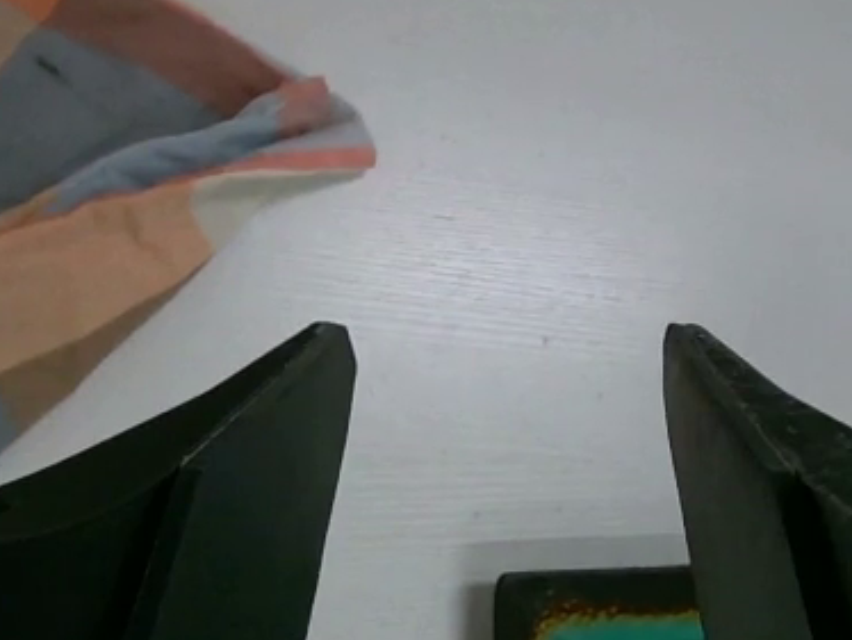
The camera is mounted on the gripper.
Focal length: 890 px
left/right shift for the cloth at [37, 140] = Left: 20.3 centimeters.
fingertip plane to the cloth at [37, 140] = 18.6 centimeters.
